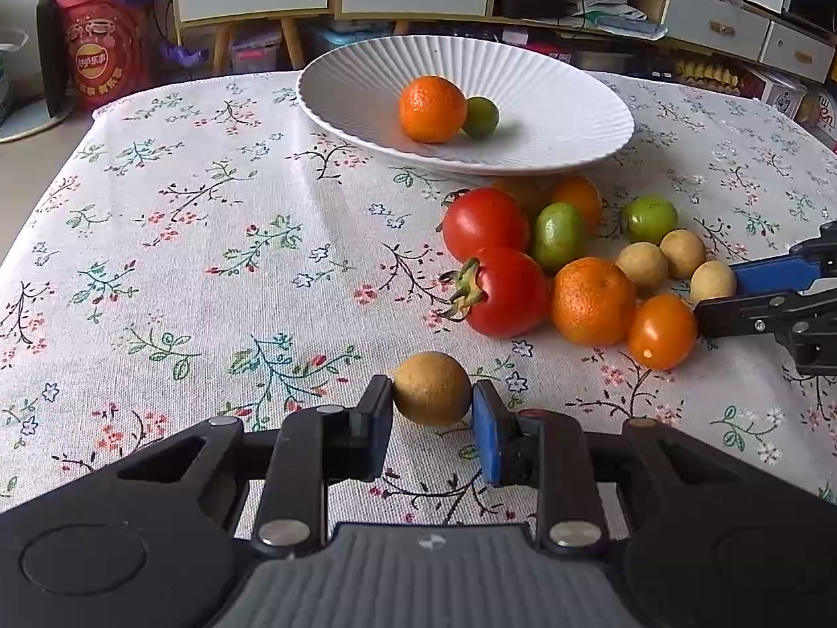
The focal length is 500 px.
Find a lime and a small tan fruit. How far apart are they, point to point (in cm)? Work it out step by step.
Lime: at (557, 245), depth: about 21.2 cm
Small tan fruit: at (432, 385), depth: about 14.4 cm
Gap in the image plane: about 7.2 cm
Depth gap = 21.2 - 14.4 = 6.8 cm
Distance = sqrt(gap in the image plane^2 + depth gap^2) = sqrt(7.2^2 + 6.8^2) = 9.9 cm
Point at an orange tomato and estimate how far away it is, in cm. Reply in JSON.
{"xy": [664, 335], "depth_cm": 17.5}
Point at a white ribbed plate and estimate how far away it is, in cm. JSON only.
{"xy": [561, 120], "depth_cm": 30.1}
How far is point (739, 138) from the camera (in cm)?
39.3
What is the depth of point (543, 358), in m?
0.190
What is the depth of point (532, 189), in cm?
23.9
